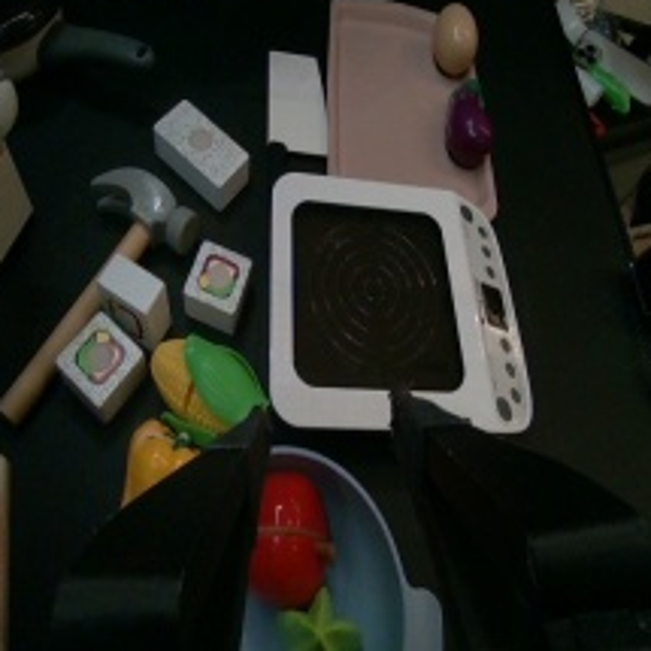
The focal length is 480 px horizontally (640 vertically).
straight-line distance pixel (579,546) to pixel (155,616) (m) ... 0.064
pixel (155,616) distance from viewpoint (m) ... 0.068
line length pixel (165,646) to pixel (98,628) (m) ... 0.010
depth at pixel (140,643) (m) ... 0.067
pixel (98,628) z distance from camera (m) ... 0.067
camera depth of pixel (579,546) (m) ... 0.072
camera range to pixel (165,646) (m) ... 0.067
